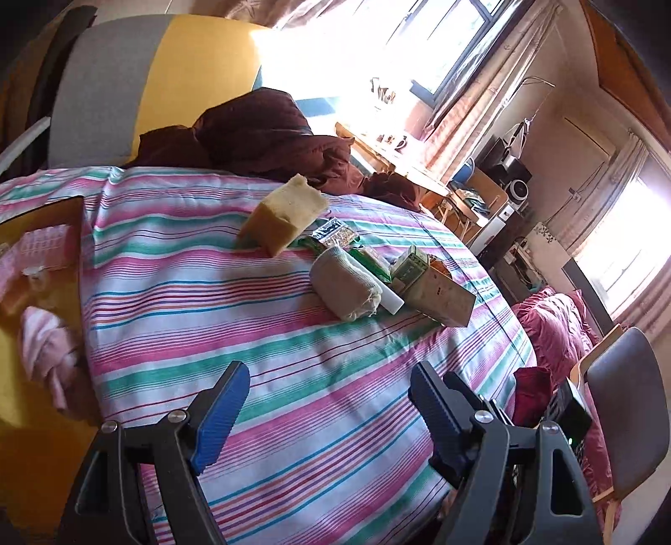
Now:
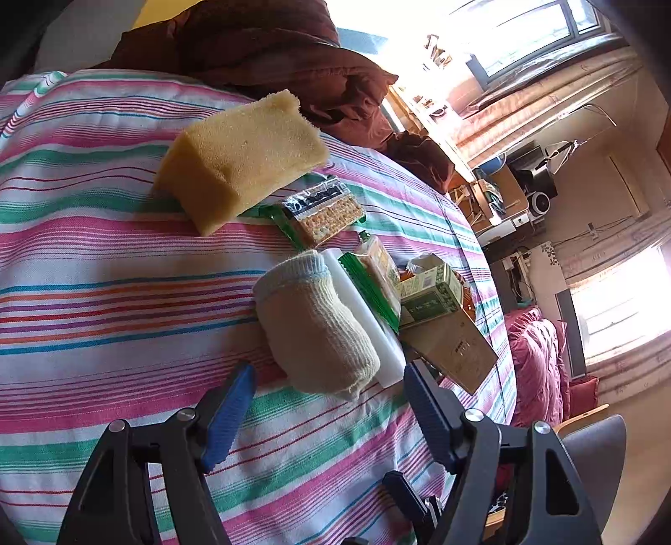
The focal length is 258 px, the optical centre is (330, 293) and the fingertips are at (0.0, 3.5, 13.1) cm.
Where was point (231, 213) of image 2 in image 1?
[292, 238]
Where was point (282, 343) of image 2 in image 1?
[328, 293]
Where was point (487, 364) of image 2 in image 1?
[468, 301]
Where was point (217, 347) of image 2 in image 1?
[296, 305]
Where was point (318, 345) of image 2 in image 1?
[346, 281]
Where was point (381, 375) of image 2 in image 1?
[386, 303]
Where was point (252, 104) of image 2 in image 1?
[285, 184]
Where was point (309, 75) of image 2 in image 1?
[300, 157]
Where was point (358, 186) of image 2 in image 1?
[350, 220]
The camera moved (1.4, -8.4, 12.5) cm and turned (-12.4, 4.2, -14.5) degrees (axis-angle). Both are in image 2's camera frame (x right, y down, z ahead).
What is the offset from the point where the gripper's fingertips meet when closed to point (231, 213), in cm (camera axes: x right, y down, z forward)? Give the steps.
In image 1: (292, 238)
Lens distortion: too large to triangulate
Depth ≈ 12.1 cm
Right of the camera ≈ -5.1 cm
Down from the camera ≈ -4.1 cm
Offset = (right, down, depth) - fingertips = (-5.1, -4.1, 12.1) - (0.0, 3.5, 13.1) = (-5.1, -7.6, -1.0) cm
Between the fingers? no
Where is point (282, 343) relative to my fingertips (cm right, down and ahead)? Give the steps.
In image 1: (328, 293)
Lens distortion: small
Corrected for the turn = (328, 293) rotated by (12.4, -4.2, 14.5) degrees = (316, 234)
Parallax in y = 234 - 343 = -109 px
Pixels from centre = 234 - 293 = -59 px
Depth = (focal length * move down - pixels from centre * move ahead) / parallax = (258 * (-8.4) - (-59) * 12.5) / (-109) = (-2167.2 - (-737.5)) / (-109) = -1429.7 / (-109) = 13.1 cm
Right of the camera = (x - centre x) * depth / focal length = (282 - 330) * 13.1 / 258 = -2.4 cm
Down from the camera = (y - centre y) * depth / focal length = (343 - 293) * 13.1 / 258 = 2.5 cm
Offset = (right, down, depth) - fingertips = (-2.4, 2.5, 13.1) - (0.0, 3.5, 13.1) = (-2.4, -1.0, 0.0) cm
Between the fingers? maybe
